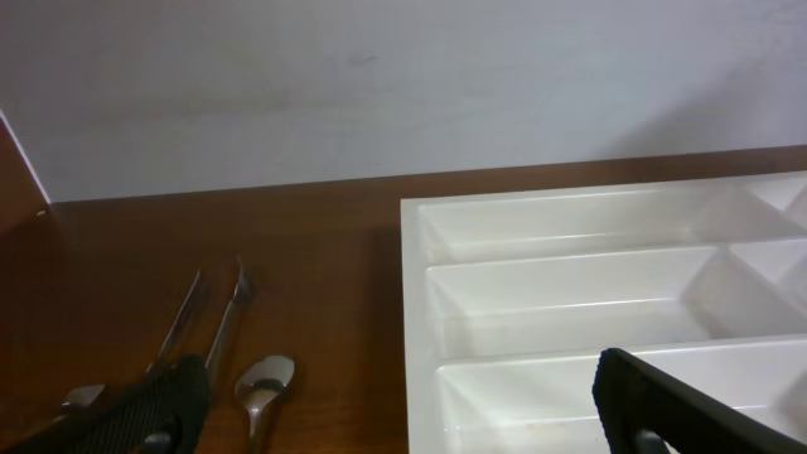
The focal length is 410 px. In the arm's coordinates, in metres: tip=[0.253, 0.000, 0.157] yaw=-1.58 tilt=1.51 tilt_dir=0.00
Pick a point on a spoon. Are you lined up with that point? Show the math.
Spoon: pixel (265, 380)
Where the gripper would land if lowered vertically: below the picture
Gap right in the picture ≈ -0.116 m
Gap up in the picture ≈ 0.142 m
Picture right, in the arm's axes = (cos(yaw), sin(yaw)) = (cos(-1.58), sin(-1.58)) = (-0.009, -1.000)
Picture up, in the arm's axes = (-sin(yaw), cos(yaw)) = (1.000, -0.009)
Move = gap right × picture right + gap up × picture up = -0.116 × (-0.009, -1.000) + 0.142 × (1.000, -0.009) = (0.143, 0.115) m
Goal = tip + move = (0.253, 0.000) + (0.143, 0.115) = (0.396, 0.115) m
Distance to move = √(0.143² + 0.115²) = 0.184 m
Lined up (within 0.02 m)? 0.184 ≥ 0.02, so no
